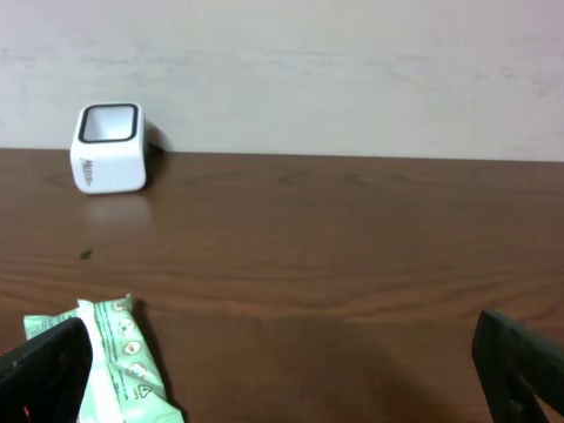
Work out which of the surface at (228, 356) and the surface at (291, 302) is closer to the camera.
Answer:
The surface at (228, 356)
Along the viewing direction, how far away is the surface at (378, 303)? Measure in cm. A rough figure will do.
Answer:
33 cm
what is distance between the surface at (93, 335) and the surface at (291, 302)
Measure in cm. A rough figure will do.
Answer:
16 cm
